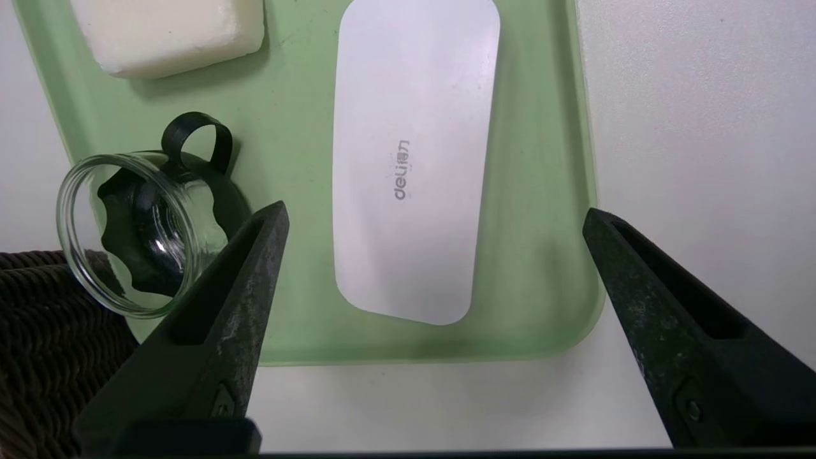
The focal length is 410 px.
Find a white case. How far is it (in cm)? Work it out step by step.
Pixel: (411, 166)
Opposite edges: (332, 148), (484, 164)
Size in pixels = sqrt((484 - 332)**2 + (164 - 148)**2) = 153 px
Actual size ~ 6.0 cm
Depth = focal length * actual size / size in pixels = 410 * 6.0 / 153 = 16.1 cm
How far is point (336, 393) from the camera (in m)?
0.233
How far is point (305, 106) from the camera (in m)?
0.196
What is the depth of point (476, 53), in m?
0.142
